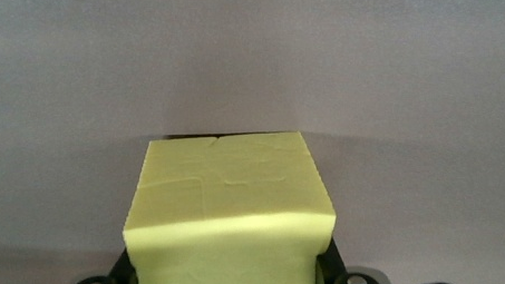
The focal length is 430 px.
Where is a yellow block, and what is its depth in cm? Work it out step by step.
Location: (231, 219)
Endpoints: (126, 241), (328, 241)
Size in pixels = 328 - 126 = 202 px
True size ≈ 5.9 cm
Distance from the camera = focal length * true size / size in pixels = 430 * 5.9 / 202 = 12.6 cm
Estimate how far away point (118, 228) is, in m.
0.20
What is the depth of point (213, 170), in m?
0.15
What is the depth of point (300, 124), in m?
0.18
